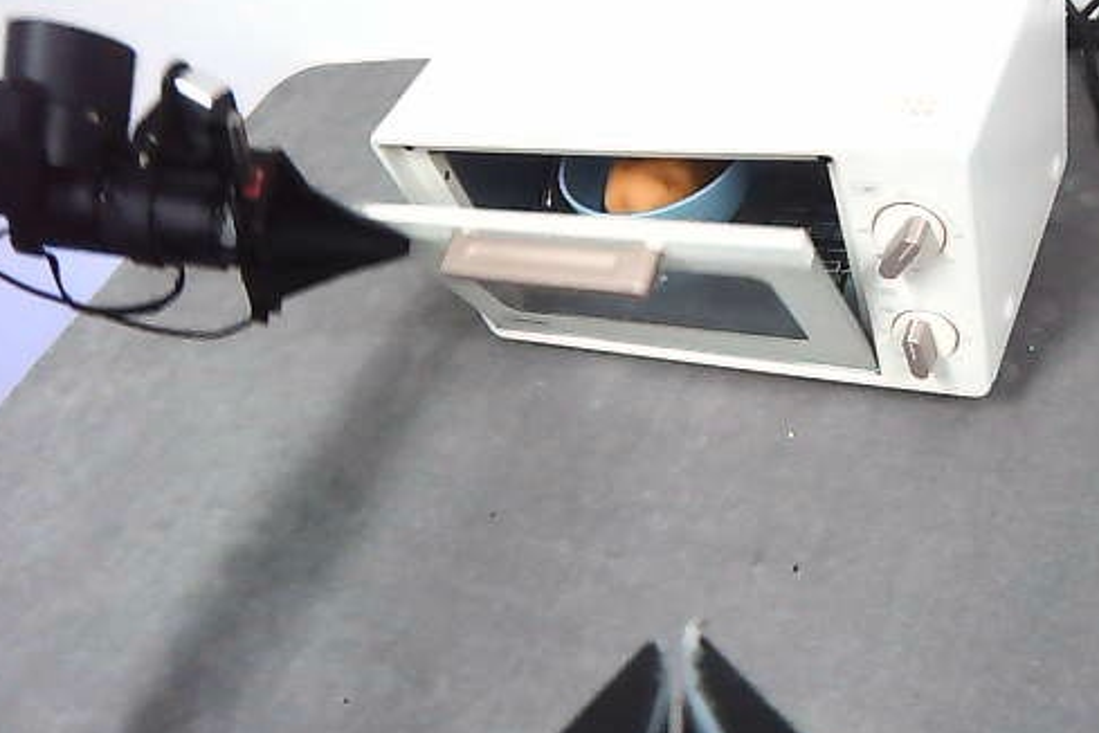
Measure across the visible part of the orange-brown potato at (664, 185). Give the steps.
Real size ~ 5.6 cm
Endpoints: (605, 185), (702, 185)
Size in the image = 702 - 605 = 97 px
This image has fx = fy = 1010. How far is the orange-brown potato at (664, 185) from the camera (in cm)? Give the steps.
Distance = focal length * real size / size in the image = 1010 * 5.6 / 97 = 58.3 cm
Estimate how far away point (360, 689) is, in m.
0.624
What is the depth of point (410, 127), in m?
0.593
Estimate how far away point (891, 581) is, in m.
0.565
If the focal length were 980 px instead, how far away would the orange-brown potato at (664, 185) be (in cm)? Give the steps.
Distance = focal length * real size / size in the image = 980 * 5.6 / 97 = 56.6 cm
